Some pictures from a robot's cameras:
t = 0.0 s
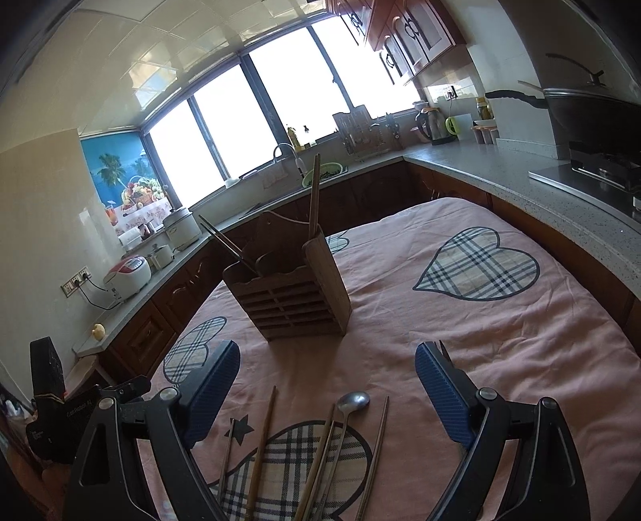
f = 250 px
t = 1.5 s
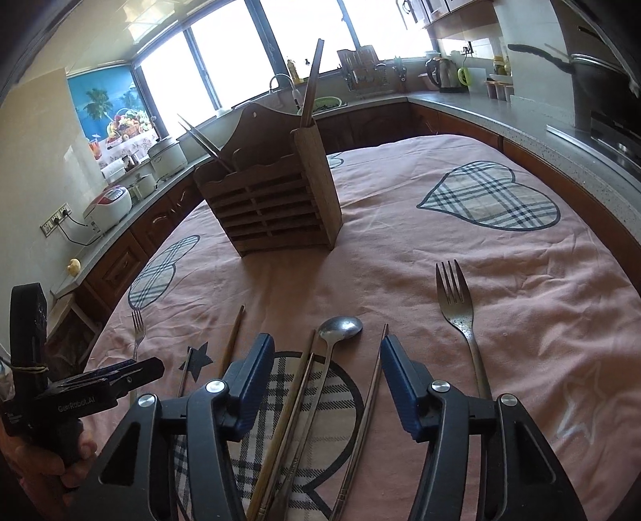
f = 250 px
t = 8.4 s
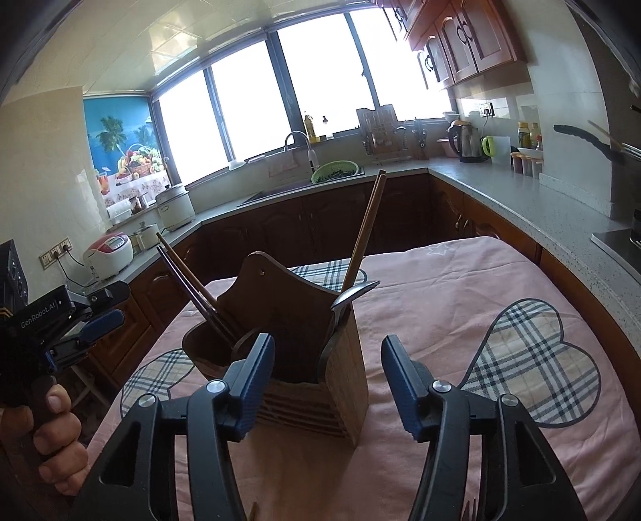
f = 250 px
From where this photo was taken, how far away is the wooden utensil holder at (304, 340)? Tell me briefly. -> Somewhere near 0.7 ft.
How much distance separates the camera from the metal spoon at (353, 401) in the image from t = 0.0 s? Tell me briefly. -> The depth is 0.8 ft.
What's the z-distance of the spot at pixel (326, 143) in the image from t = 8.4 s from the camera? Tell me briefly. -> Depth: 6.2 ft.
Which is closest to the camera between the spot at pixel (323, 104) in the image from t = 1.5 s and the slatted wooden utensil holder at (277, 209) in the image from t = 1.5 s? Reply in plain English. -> The slatted wooden utensil holder at (277, 209) in the image from t = 1.5 s, I think.
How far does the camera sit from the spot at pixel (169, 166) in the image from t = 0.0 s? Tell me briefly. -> Close to 7.0 ft.
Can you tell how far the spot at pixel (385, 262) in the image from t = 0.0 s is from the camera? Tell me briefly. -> 1.4 ft or so.
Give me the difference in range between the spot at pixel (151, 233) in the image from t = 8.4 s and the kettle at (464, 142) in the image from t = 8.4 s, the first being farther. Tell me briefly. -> by 0.6 ft
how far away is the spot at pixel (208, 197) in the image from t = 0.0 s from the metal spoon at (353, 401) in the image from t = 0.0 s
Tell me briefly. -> It comes to 8.7 ft.
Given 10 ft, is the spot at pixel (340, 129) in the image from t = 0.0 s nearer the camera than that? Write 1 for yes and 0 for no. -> 1
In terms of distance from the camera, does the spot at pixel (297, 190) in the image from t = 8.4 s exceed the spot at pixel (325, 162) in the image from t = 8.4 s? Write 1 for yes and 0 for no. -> 0
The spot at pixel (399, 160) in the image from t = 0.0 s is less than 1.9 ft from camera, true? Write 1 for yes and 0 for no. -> 0
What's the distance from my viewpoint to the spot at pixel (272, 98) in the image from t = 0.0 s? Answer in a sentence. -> The spot at pixel (272, 98) in the image from t = 0.0 s sits about 6.5 ft away.
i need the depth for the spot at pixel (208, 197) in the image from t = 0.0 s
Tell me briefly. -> The depth is 7.7 ft.
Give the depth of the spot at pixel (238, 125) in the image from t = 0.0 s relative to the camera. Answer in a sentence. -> The camera is 6.8 ft from the spot at pixel (238, 125) in the image from t = 0.0 s.
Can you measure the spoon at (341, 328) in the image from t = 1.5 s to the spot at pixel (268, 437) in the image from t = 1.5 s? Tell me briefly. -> Roughly 0.3 ft.
